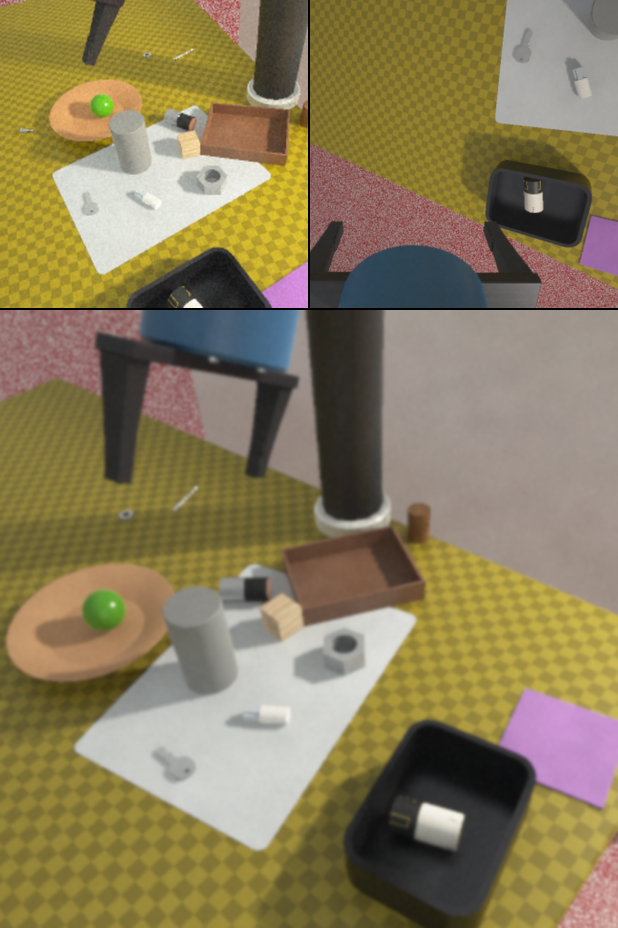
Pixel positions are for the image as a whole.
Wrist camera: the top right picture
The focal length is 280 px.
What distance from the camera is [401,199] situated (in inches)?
61.03

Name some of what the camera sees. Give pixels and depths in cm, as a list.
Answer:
- tray [554,202]: 46.1 cm
- key [524,50]: 40.8 cm
- plug [581,82]: 39.3 cm
- battery [533,195]: 44.1 cm

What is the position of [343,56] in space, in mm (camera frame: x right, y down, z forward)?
(-238, -193, 511)

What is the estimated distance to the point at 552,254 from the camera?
492 millimetres

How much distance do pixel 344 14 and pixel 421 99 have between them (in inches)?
8.75

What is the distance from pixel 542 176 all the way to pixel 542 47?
0.581 ft

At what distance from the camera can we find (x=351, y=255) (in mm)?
1852

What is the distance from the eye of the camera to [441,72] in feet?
1.506

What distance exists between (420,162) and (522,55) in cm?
25.1

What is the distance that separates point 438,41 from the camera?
1.461ft

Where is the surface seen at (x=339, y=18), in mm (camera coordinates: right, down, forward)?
(-236, -259, 490)

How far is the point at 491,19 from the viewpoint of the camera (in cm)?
41.3

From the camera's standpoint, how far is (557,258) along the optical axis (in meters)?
0.491

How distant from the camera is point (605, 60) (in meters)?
0.388
